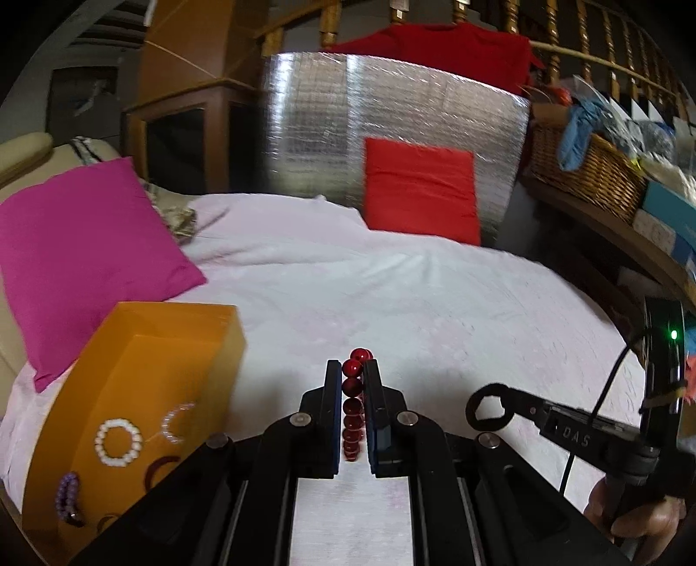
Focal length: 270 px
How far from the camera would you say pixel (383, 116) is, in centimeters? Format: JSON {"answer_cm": 78.2}
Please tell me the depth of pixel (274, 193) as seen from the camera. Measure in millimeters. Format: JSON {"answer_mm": 976}
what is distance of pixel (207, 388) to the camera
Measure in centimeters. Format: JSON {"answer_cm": 20.0}
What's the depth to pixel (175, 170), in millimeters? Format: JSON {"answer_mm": 709}
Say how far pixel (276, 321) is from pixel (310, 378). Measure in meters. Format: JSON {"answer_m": 0.111}
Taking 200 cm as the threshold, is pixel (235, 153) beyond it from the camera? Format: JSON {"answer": false}
